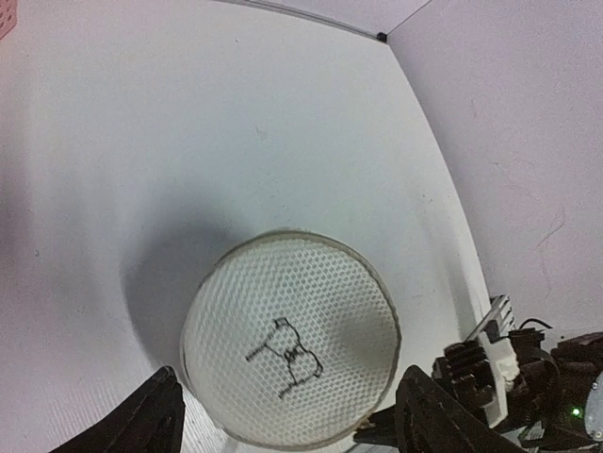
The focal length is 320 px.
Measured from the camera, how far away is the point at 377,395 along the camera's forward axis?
21.7cm

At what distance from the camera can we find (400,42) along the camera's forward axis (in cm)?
74.0

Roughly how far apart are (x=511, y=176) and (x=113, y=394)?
0.787 m

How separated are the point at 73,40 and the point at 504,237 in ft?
2.868

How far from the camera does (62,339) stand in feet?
0.720

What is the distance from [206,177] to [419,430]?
31.9 centimetres

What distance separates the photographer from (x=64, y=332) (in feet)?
0.729

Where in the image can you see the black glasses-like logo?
(287, 360)

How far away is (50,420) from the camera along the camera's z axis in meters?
0.188

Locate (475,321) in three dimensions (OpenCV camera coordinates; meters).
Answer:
(0.379, 0.207, 0.577)

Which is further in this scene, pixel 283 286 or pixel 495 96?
pixel 495 96

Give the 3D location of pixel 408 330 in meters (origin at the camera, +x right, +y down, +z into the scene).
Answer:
(0.176, 0.167, 0.454)

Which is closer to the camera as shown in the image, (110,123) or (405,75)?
(110,123)

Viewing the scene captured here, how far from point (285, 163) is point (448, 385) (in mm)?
324

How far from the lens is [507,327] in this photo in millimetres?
627

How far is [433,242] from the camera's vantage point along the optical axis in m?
0.556

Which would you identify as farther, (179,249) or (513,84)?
(513,84)

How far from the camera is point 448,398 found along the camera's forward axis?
70 mm
